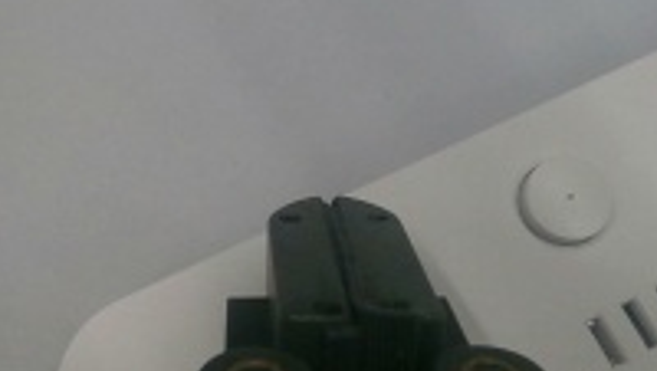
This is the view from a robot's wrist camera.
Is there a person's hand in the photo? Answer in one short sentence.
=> No, there is no hand in the photo.
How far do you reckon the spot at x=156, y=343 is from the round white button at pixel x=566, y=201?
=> Somewhere around 72 mm.
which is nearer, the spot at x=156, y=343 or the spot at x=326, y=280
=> The spot at x=326, y=280, by the look of it.
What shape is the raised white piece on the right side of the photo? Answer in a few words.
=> Round, like a disc
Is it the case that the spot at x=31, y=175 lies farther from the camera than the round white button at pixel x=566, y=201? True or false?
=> true
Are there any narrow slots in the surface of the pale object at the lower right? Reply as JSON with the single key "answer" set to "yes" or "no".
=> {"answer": "yes"}
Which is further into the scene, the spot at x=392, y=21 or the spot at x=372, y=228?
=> The more distant is the spot at x=392, y=21.
